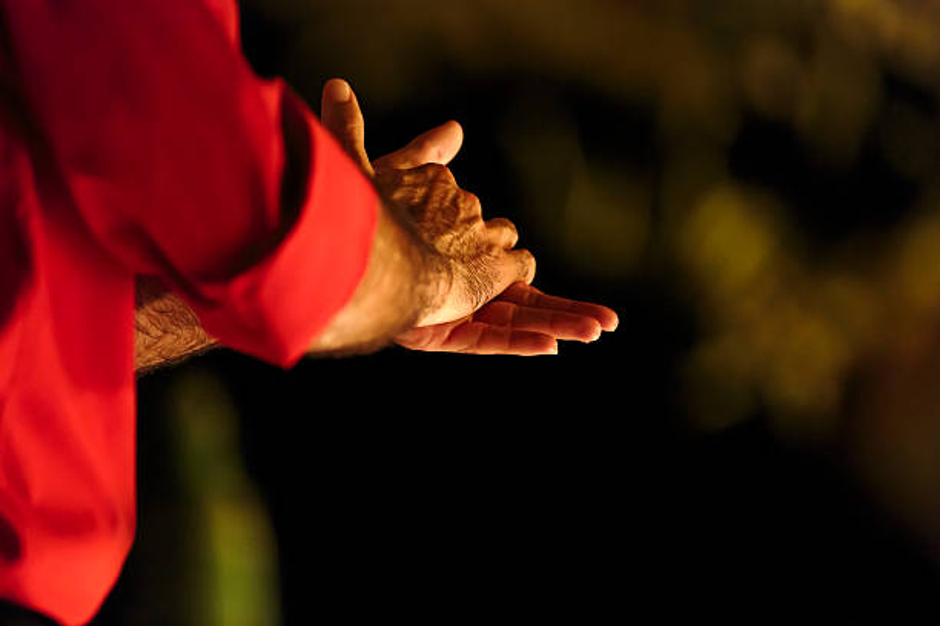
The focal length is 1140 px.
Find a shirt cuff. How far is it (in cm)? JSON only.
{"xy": [303, 261], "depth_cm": 75.9}
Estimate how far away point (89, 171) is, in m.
0.748
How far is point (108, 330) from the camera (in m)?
0.853
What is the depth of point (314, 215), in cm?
75.6
